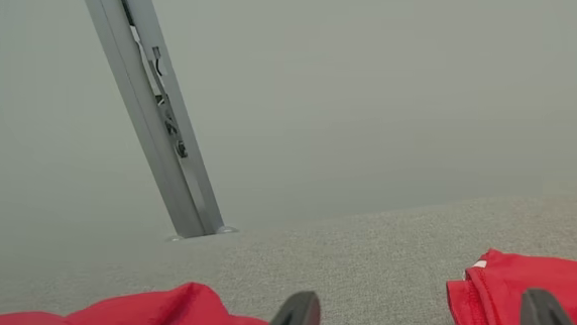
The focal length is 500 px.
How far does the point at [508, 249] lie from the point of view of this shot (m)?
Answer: 0.347
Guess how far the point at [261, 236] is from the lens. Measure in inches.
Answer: 18.2
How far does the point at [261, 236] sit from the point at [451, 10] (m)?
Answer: 0.396
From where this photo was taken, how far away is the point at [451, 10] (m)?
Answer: 0.652
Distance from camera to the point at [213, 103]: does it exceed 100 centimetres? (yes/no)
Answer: No
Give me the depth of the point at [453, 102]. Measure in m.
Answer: 0.689
